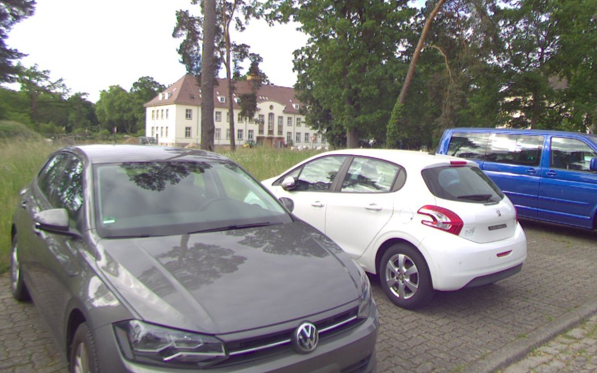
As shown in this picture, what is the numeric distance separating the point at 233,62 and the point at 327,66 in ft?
48.7

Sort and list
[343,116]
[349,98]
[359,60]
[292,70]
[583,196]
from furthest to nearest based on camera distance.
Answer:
[292,70]
[343,116]
[349,98]
[359,60]
[583,196]

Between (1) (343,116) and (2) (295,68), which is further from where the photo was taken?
(2) (295,68)

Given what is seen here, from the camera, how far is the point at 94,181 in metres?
3.17

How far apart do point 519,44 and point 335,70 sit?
2242 cm

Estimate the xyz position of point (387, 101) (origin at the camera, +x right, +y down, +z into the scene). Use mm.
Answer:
(7641, -6984, 39380)

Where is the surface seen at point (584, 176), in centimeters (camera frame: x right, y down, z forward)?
(501, -16, 797)

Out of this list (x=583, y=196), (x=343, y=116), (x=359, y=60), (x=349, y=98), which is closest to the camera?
(x=583, y=196)

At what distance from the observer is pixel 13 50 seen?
1556 inches

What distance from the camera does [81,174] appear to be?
333 cm

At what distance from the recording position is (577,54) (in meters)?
46.3

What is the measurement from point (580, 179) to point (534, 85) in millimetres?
40904

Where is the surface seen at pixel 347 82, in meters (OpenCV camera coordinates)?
(4.35, -8.88, 40.88)

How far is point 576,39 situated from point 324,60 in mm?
25605

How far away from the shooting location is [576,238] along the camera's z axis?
830 centimetres

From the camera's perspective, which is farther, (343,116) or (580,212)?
(343,116)

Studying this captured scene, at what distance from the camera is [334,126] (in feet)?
215

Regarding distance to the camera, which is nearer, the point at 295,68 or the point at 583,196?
the point at 583,196

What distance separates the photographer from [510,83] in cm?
4801

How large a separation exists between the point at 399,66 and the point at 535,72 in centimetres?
1210

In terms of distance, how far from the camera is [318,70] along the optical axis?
4154cm

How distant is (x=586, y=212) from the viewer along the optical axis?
7986 mm

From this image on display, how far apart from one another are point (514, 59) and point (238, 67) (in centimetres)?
2907
